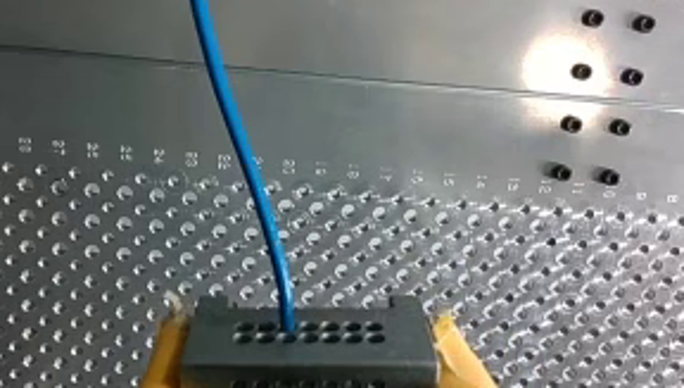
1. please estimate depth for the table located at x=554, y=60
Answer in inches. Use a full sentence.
From the viewpoint of this photo, the table located at x=554, y=60 is 17.1 inches away.
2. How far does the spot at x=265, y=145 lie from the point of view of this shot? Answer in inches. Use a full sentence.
Seen from the camera, the spot at x=265, y=145 lies at a depth of 17.1 inches.
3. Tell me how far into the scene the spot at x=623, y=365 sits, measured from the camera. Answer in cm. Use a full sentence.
Looking through the camera, the spot at x=623, y=365 is about 48.9 centimeters away.
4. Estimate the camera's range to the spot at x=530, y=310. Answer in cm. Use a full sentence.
The spot at x=530, y=310 lies at roughly 47.4 centimeters from the camera.
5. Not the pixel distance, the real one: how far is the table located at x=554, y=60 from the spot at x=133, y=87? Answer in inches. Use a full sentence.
Measured point to point, the table located at x=554, y=60 and the spot at x=133, y=87 are 9.7 inches apart.
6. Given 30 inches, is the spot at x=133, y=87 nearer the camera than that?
yes
